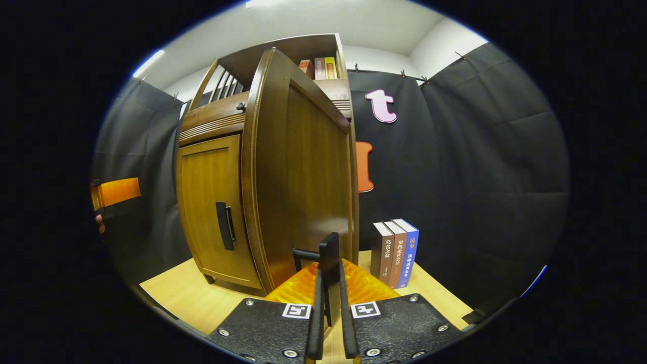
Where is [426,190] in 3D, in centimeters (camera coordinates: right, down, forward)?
(60.0, 3.3, 82.3)

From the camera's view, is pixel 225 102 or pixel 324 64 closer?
pixel 225 102

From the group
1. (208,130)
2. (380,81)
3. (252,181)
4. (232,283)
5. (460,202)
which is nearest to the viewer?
(252,181)

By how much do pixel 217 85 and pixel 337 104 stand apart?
655 millimetres

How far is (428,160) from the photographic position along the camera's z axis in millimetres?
825

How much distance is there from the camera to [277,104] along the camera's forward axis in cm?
13.5

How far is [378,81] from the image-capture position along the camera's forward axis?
0.86 m

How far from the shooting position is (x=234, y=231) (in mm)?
371

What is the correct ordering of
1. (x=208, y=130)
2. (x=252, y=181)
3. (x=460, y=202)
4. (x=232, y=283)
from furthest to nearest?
(x=460, y=202)
(x=232, y=283)
(x=208, y=130)
(x=252, y=181)

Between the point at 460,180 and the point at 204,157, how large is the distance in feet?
3.83

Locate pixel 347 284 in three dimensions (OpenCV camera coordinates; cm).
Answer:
(1.6, 8.0, 9.4)

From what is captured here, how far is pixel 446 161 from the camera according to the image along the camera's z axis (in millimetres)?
776

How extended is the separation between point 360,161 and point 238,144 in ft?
2.07

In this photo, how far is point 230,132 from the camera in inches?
14.05

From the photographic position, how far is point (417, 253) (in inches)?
32.37

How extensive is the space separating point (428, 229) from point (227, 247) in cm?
101.9

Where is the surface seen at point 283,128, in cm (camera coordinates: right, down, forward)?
(-4.1, -6.4, 14.5)

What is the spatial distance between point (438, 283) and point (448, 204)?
1.926 feet

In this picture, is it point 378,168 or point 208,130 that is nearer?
point 208,130

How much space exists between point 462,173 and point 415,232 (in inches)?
24.78

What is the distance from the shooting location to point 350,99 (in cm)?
35.1

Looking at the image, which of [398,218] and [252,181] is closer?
[252,181]

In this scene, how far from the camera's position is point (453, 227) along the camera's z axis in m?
0.71
